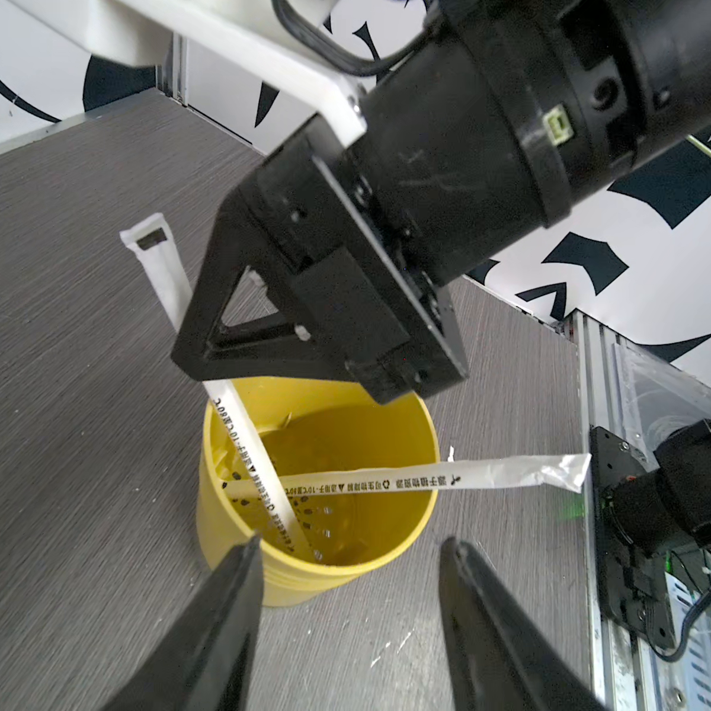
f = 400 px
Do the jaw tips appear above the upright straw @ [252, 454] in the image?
no

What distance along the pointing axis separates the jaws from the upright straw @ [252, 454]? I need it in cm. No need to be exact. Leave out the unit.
8

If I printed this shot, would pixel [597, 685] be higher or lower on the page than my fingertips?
lower

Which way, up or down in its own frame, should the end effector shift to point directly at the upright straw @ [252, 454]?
down

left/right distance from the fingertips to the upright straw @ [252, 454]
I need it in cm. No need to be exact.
left 4

